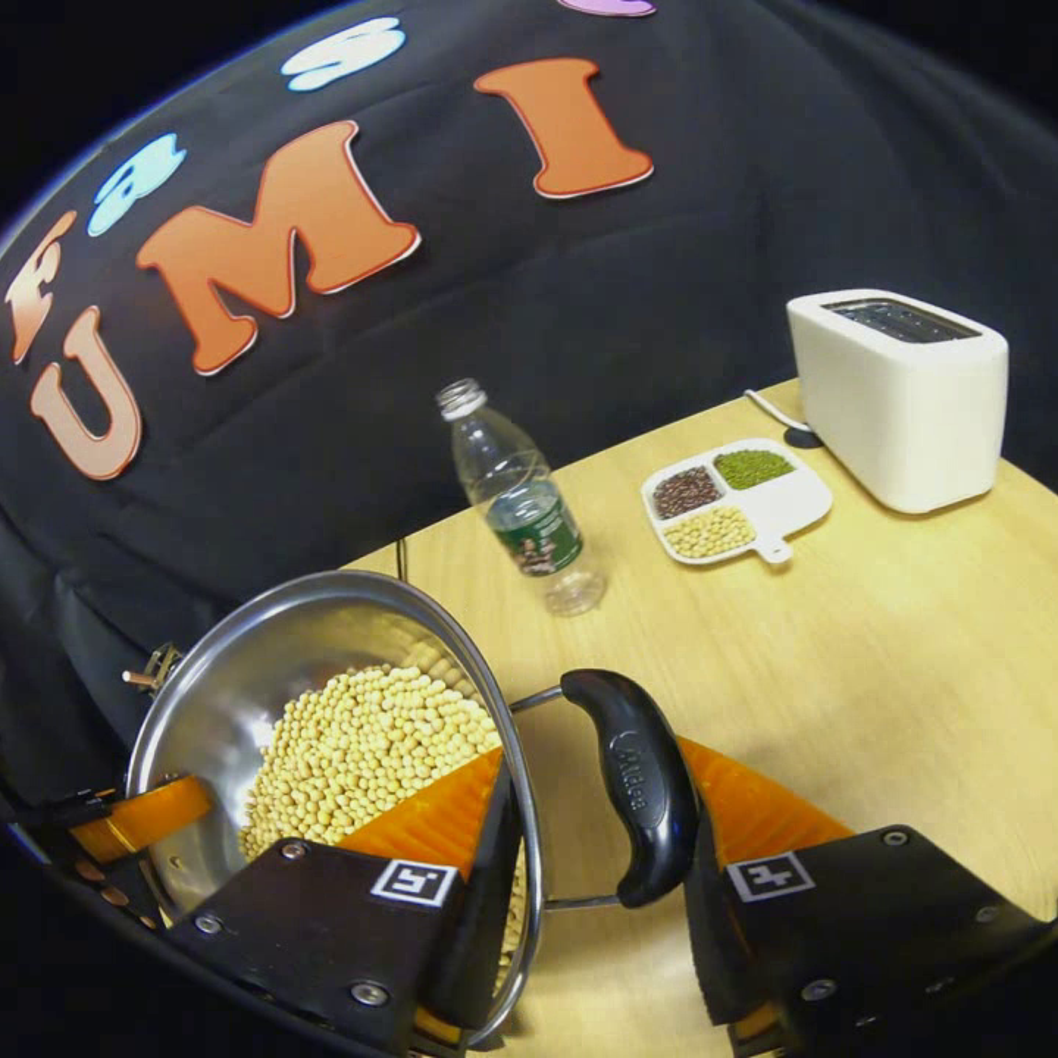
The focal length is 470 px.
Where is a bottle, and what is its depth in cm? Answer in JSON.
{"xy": [506, 482], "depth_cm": 29.0}
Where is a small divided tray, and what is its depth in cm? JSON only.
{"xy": [781, 504], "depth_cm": 36.3}
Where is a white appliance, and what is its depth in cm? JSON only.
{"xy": [898, 362], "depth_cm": 22.9}
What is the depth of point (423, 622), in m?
0.159
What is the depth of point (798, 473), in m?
0.381
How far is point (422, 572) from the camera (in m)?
0.518
